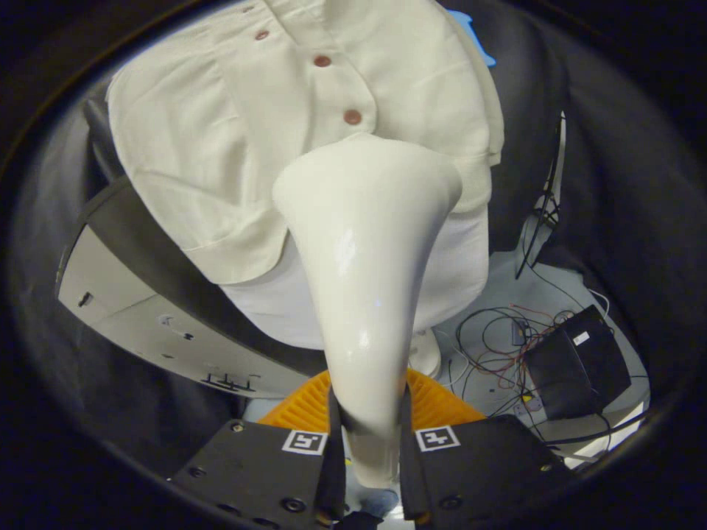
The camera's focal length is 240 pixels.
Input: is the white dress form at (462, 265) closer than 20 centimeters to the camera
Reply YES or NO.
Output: NO
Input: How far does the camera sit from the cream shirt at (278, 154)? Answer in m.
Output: 0.183 meters.
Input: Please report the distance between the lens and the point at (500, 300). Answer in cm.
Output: Somewhere near 101.4 centimeters.
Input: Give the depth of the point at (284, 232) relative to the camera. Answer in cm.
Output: I'd say 23.6 centimeters.
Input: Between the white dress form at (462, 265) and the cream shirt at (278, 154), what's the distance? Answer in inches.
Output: They're about 10.1 inches apart.
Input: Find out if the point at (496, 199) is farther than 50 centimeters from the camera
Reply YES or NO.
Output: YES
